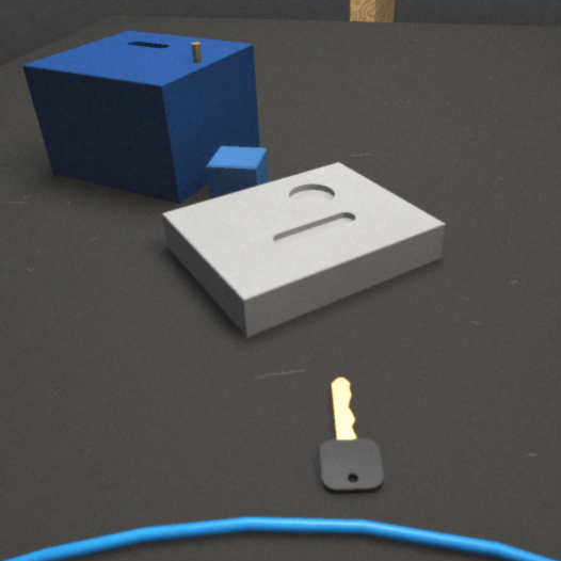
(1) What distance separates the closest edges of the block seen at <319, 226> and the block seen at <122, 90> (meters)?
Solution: 0.047
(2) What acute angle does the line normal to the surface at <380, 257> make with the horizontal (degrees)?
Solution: 0
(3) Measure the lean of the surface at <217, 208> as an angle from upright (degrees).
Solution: 90
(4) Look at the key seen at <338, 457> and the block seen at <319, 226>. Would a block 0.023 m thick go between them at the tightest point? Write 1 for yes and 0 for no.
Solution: 1
